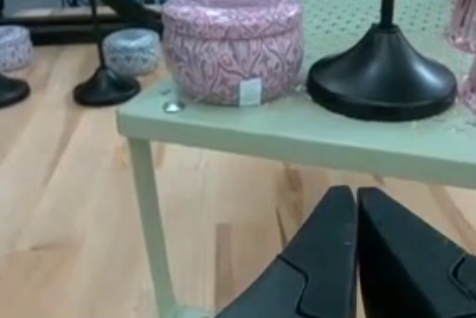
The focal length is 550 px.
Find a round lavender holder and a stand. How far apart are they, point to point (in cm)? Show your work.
Round lavender holder: at (232, 26), depth ≈ 21.5 cm
Stand: at (377, 83), depth ≈ 22.8 cm
Gap in the image plane ≈ 6.2 cm
Depth gap = 22.8 − 21.5 = 1.3 cm
Distance = √(gap in the image plane² + depth gap²) = √(6.2² + 1.3²) = 6.3 cm
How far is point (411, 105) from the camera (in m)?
0.223
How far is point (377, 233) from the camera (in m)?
0.087
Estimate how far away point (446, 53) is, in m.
0.303
